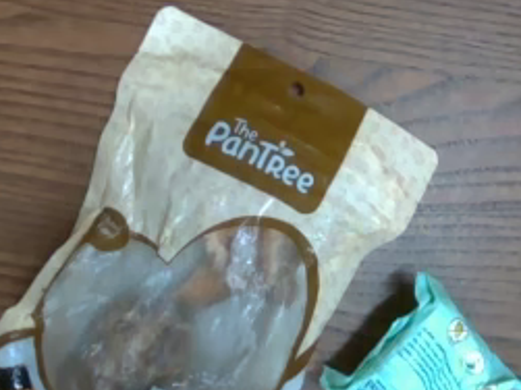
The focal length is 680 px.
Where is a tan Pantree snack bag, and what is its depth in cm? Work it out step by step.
Position in the image: (260, 179)
Endpoints: (78, 224), (313, 343)
Apparent size = sqrt((313 - 78)^2 + (343 - 224)^2) = 263 px
Actual size ≈ 12.9 cm
Depth = focal length * actual size / apparent size = 680 * 12.9 / 263 = 33.4 cm
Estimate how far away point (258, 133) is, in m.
0.310
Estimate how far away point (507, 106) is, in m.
0.333
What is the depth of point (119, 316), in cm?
31.4
